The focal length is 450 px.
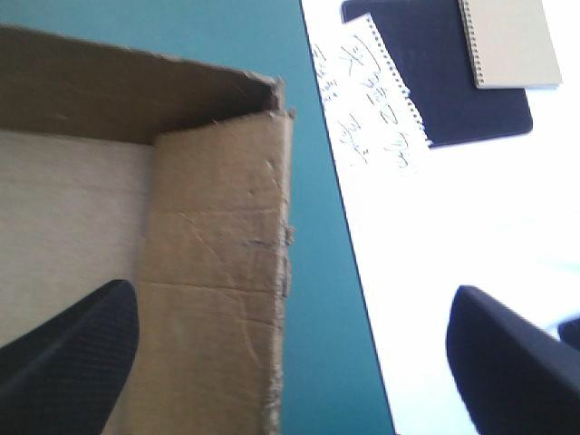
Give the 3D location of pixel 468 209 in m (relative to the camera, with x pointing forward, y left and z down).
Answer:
(0.365, -0.145, 0.011)

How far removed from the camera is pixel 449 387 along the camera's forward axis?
1.083ft

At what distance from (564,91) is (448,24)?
0.438 ft

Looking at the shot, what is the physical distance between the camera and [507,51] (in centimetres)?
40.7

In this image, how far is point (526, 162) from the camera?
392mm

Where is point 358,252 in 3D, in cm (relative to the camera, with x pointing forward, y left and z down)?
(32.4, -5.0, 4.1)

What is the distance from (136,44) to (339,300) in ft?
0.711

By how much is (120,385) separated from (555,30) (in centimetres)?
48.1

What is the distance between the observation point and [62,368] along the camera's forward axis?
0.281ft

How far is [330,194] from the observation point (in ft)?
1.047

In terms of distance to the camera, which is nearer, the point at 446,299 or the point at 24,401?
the point at 24,401

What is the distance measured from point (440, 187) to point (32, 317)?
0.294m

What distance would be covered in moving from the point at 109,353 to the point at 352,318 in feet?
0.743

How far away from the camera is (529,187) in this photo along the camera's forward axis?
38.9 centimetres

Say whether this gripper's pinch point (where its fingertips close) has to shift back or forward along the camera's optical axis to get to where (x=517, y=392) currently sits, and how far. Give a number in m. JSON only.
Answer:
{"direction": "back", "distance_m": 0.033}

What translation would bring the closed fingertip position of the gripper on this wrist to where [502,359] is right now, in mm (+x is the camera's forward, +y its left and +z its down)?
(-27, -44, 2)

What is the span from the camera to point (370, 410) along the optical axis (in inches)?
11.89

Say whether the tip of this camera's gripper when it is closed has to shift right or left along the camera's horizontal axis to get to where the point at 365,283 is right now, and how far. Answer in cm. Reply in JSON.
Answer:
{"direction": "right", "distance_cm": 5.4}

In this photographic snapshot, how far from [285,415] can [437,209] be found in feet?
0.619

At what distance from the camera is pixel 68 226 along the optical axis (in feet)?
0.858

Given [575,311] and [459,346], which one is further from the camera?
[575,311]

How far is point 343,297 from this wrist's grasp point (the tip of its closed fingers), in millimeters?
194

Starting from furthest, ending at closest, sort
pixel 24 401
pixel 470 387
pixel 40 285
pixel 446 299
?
pixel 446 299 → pixel 40 285 → pixel 470 387 → pixel 24 401

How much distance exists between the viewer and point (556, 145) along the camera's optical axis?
40.6cm

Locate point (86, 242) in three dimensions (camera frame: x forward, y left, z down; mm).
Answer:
(263, 118, 27)

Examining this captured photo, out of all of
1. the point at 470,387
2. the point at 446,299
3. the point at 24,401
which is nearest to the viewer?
the point at 24,401

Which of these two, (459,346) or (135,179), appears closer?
(459,346)
